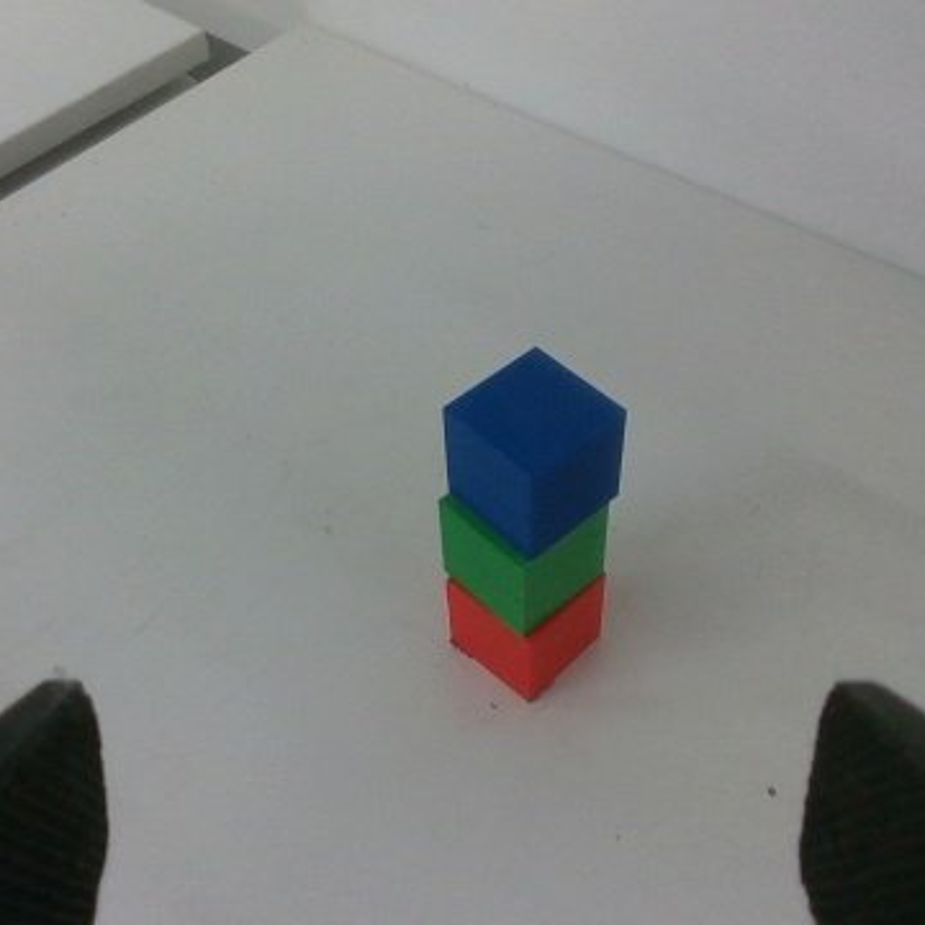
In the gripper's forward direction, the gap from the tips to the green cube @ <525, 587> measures 0.32 m.
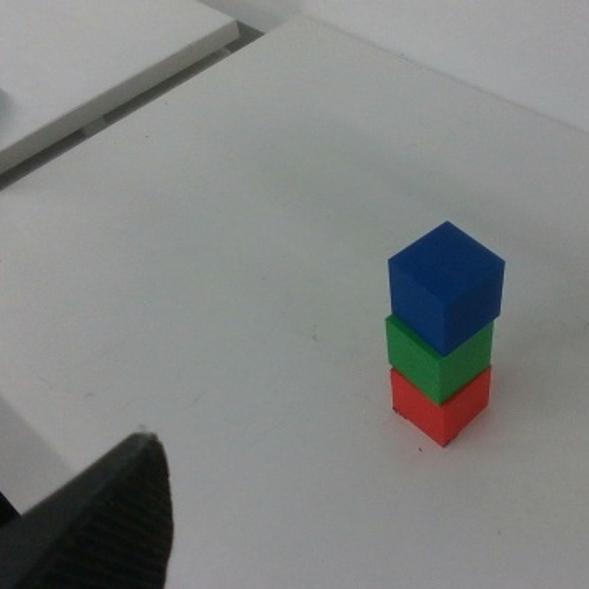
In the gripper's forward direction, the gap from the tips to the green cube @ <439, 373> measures 0.32 m.
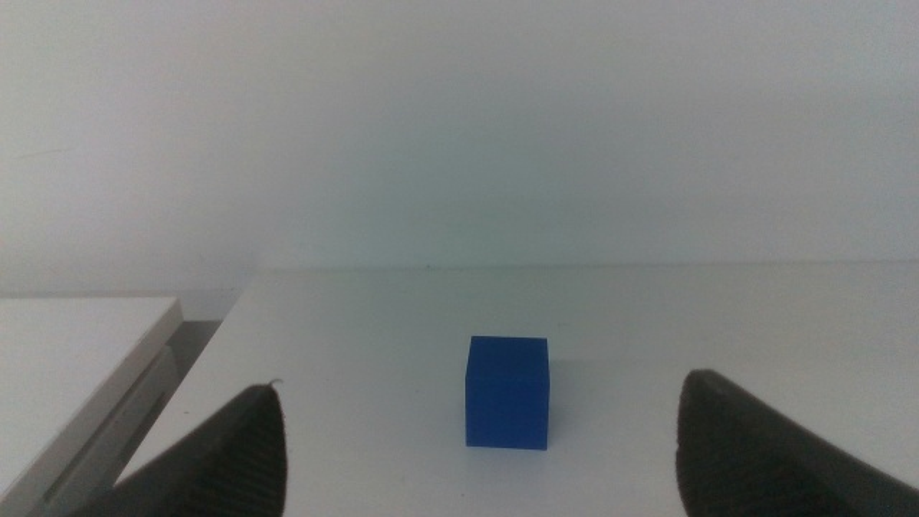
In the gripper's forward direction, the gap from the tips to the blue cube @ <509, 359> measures 0.25 m.
